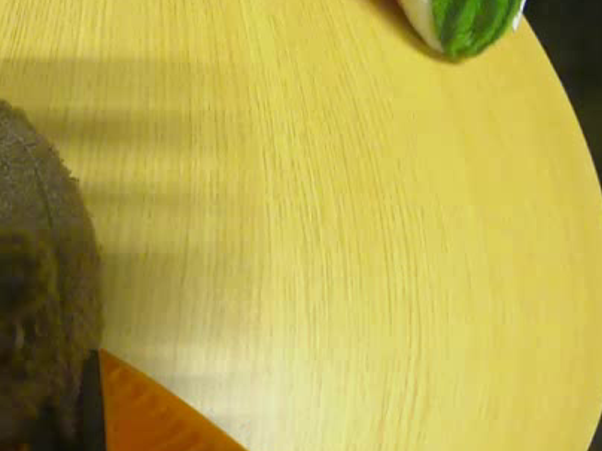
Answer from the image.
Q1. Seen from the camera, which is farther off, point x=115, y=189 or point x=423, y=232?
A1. point x=423, y=232

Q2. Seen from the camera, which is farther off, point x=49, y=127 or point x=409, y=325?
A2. point x=409, y=325

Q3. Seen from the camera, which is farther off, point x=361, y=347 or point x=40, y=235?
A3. point x=361, y=347

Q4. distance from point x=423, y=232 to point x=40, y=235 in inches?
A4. 7.1 inches

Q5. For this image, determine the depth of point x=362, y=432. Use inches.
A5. 7.7 inches

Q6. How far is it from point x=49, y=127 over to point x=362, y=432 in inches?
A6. 8.2 inches

